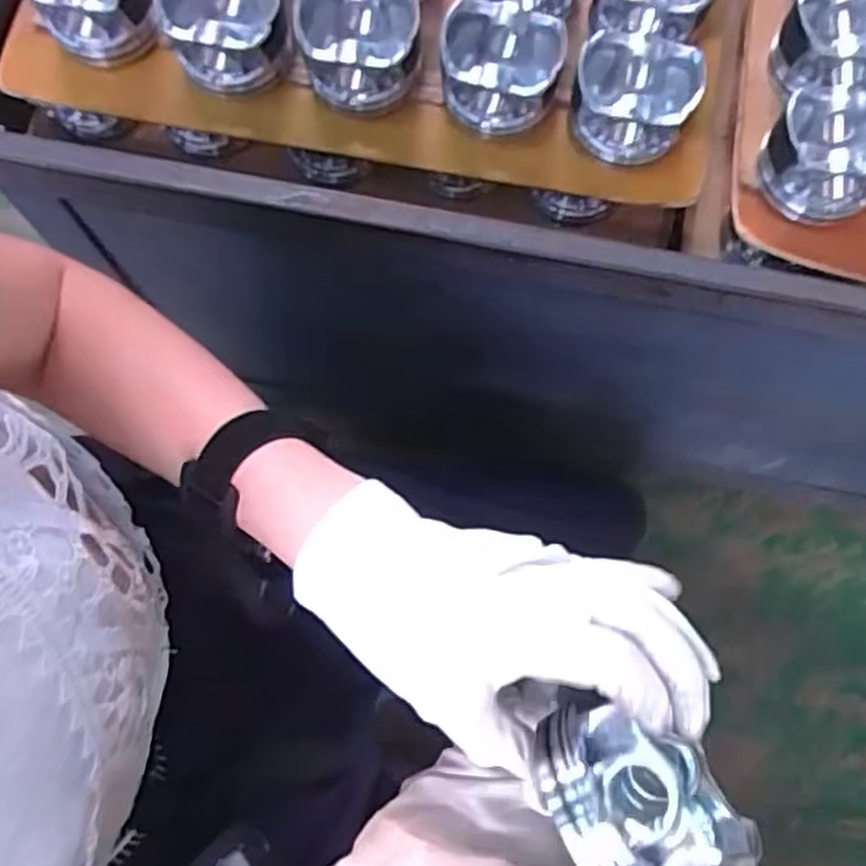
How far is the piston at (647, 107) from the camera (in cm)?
51.8
